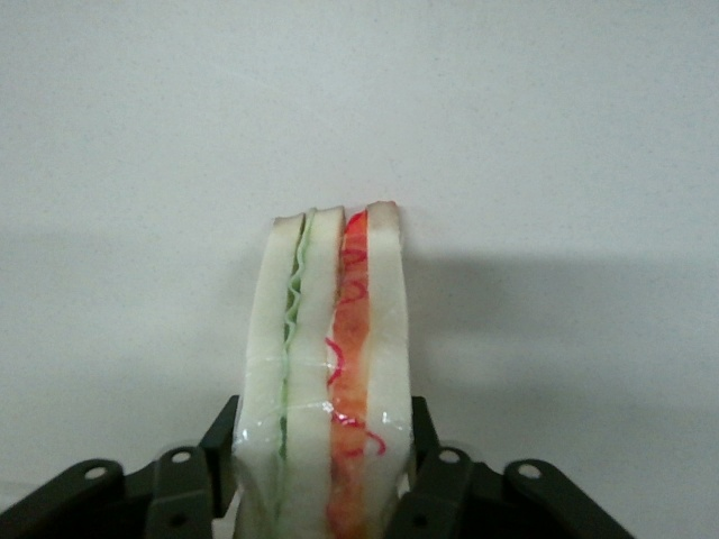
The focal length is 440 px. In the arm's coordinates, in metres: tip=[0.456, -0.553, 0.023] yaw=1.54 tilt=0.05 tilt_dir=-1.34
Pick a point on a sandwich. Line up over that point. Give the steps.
Sandwich: pixel (325, 337)
Where the gripper would land: (330, 414)
Error right in the image ≈ 0.003 m
Error up in the image ≈ 0.041 m
Image right, in the arm's axes = (cos(yaw), sin(yaw)) = (cos(1.54), sin(1.54)) = (0.031, 1.000)
Image up, in the arm's axes = (-sin(yaw), cos(yaw)) = (-1.000, 0.031)
Move = error right × image right + error up × image up = 0.003 × (0.031, 1.000) + 0.041 × (-1.000, 0.031) = (-0.041, 0.004) m
Target = tip + move = (0.456, -0.553) + (-0.041, 0.004) = (0.415, -0.549) m
Length of the move = √((-0.041)² + 0.004²) = 0.041 m
Already lined up (within 0.02 m)? 0.041 ≥ 0.02, so no
